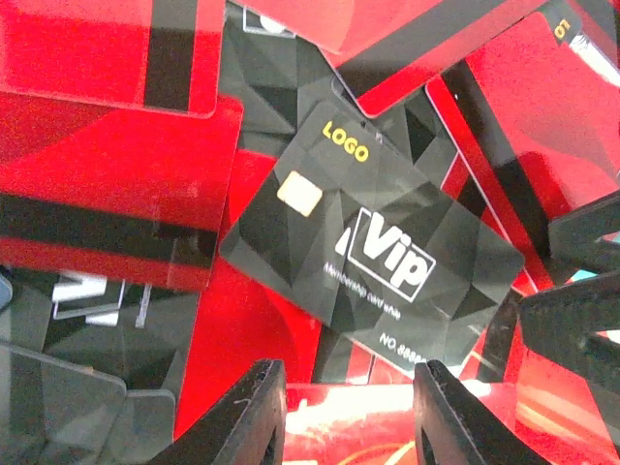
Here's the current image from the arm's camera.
Let me know the depth of the spot at pixel [339, 375]. -> 12.7 cm
How much distance separates the camera from the spot at pixel [356, 221]? -> 12.6 cm
Please report the distance between the lens and the spot at pixel [284, 307]. -> 12.3 cm
what is distance of the spot at pixel [604, 431] to the camera -> 14.9 cm
Find the depth of the spot at pixel [222, 113]. -> 11.7 cm
Range to the spot at pixel [505, 23]? -> 13.5 cm
how far away is the spot at pixel [406, 427] from the camera in this shot -> 13.2 cm
Distance between the spot at pixel [505, 23] and the spot at pixel [284, 307] please -> 11.8 cm
